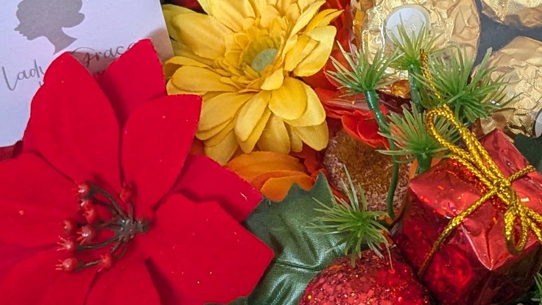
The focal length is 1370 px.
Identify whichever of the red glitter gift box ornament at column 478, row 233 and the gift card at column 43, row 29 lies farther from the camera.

I'd go with the gift card.

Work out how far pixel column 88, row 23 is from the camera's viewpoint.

Its depth is about 43.5 cm.

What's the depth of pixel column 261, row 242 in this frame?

Approximately 40.1 cm.

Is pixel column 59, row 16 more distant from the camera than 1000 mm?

no

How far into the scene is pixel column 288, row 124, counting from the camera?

Pixel column 288, row 124 sits about 44.0 cm away.

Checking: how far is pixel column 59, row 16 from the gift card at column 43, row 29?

approx 0.7 cm

